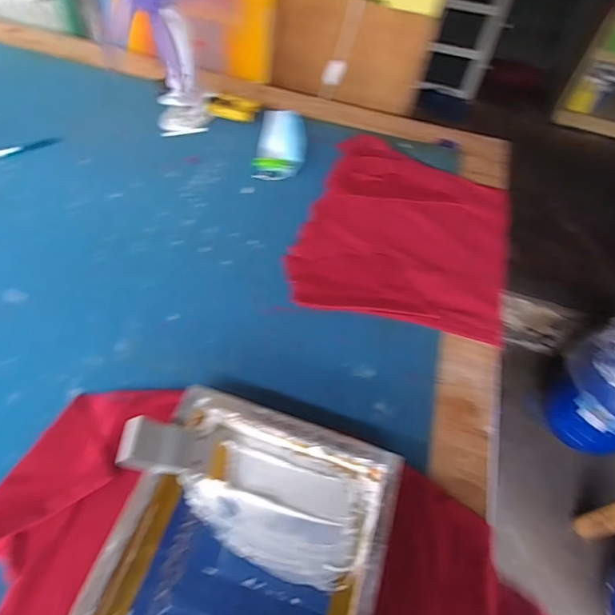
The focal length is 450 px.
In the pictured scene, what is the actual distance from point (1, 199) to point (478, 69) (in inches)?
96.42

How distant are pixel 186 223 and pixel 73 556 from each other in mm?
568

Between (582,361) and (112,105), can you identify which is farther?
(582,361)

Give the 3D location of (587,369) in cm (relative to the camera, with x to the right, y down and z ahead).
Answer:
(86.9, 19.7, 144.1)

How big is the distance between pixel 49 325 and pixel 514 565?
1494 millimetres

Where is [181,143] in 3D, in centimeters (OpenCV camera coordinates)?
(-28.4, -36.4, 100.2)

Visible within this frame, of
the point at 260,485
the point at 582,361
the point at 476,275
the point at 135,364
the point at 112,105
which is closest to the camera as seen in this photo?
the point at 260,485

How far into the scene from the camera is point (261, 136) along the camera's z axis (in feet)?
3.33

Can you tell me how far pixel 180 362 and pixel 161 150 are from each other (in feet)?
1.77

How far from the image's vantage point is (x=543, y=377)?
1.82 m

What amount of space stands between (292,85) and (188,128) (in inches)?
15.88

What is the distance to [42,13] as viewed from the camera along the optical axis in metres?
1.36

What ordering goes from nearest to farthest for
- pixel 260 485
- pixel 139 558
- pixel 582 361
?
pixel 139 558 → pixel 260 485 → pixel 582 361

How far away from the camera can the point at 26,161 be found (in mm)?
917

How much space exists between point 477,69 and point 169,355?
250.0cm

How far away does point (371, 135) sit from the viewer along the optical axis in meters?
1.11

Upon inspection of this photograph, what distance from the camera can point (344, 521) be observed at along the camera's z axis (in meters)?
0.56

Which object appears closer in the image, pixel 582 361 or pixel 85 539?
pixel 85 539

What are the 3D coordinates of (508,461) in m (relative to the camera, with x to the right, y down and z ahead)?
(0.665, 0.516, 1.521)

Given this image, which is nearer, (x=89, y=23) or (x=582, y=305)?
(x=89, y=23)

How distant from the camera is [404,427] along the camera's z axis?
64.9 cm

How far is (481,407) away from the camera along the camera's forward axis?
2.296 ft

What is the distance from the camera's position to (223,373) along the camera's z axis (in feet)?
2.25
